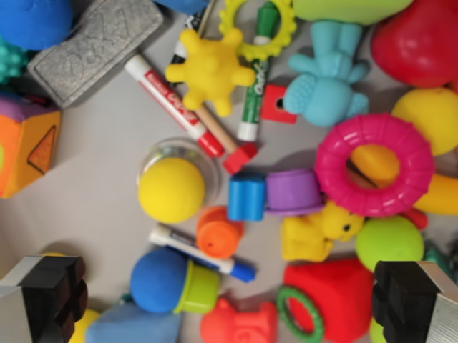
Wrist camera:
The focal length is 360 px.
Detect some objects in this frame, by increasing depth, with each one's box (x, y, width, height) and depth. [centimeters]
blue ball: [0, 0, 73, 50], 27.8 cm
yellow star-shaped toy: [165, 28, 90, 88], 29.0 cm
pink ring toy: [315, 114, 120, 103], 29.4 cm
yellow ball: [392, 88, 66, 68], 30.1 cm
light blue elephant toy: [283, 21, 87, 106], 30.9 cm
green marker: [238, 1, 42, 140], 31.4 cm
yellow ball: [138, 158, 67, 66], 32.2 cm
gray felt eraser: [28, 0, 136, 108], 32.4 cm
purple toy cup: [266, 169, 58, 48], 32.8 cm
red marker: [125, 55, 99, 102], 33.9 cm
wooden toy hammer: [195, 107, 63, 67], 34.1 cm
blue ball: [130, 248, 57, 65], 35.6 cm
blue marker: [149, 224, 106, 58], 37.9 cm
green ring: [276, 287, 48, 56], 38.9 cm

